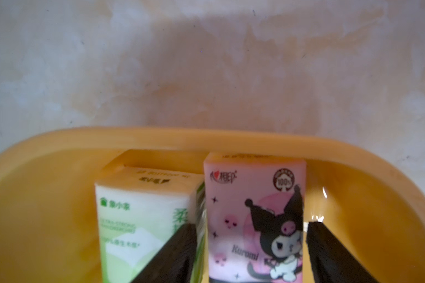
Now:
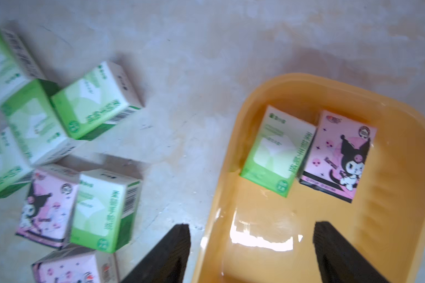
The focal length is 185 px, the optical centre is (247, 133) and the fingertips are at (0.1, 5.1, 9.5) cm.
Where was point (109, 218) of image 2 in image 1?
out of view
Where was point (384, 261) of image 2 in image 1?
out of view
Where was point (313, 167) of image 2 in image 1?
[219, 269]
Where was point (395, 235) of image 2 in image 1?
out of view
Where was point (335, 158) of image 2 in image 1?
[248, 242]
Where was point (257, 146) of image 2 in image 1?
[105, 259]
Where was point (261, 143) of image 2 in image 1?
[108, 253]
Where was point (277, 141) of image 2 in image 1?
[130, 242]
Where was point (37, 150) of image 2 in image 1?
out of view
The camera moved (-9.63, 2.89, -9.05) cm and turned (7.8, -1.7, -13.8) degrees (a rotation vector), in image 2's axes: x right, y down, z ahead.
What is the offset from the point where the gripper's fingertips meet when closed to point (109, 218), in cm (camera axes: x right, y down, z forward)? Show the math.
In image 1: out of view, so can't triangulate
Depth by eye: about 19.7 cm
Right of the camera: about -14.7 cm
Down from the camera: about 8.5 cm
Offset = (right, down, depth) - fingertips = (-14.7, 8.5, 19.7) - (0.1, 5.1, 9.5) = (-14.8, 3.4, 10.2) cm
Between the fingers? no
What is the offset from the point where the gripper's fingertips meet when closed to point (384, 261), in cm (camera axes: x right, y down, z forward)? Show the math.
In image 1: out of view, so can't triangulate
Depth by eye: about 16.8 cm
Right of the camera: about 12.4 cm
Down from the camera: about 10.9 cm
Offset = (right, down, depth) - fingertips = (12.4, 10.9, 16.8) - (0.1, 5.1, 9.5) = (12.3, 5.8, 7.3) cm
Between the fingers? no
